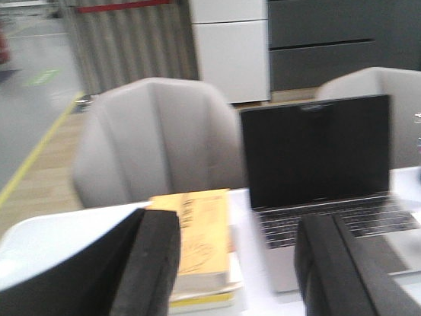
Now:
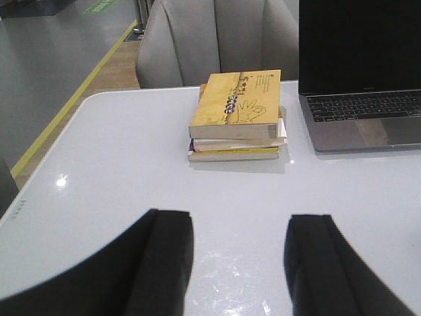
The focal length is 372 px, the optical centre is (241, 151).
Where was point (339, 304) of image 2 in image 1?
on the gripper
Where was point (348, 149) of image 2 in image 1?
hidden
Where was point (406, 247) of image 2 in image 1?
out of view
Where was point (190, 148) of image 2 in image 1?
hidden
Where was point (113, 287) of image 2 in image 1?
on the gripper
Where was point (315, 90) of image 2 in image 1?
[266, 205]
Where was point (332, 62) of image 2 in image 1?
[280, 175]
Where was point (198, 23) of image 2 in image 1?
[140, 125]
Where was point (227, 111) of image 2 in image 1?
hidden
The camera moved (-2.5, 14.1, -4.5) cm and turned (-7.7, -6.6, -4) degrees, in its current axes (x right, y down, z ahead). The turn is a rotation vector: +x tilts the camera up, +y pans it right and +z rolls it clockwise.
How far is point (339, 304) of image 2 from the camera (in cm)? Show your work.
Same point in image 1: it moves with the camera, so can't triangulate
Depth by eye ≈ 7.6 cm
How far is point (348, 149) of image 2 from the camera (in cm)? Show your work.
Same point in image 1: hidden, so can't triangulate
Depth by eye ≈ 62.3 cm
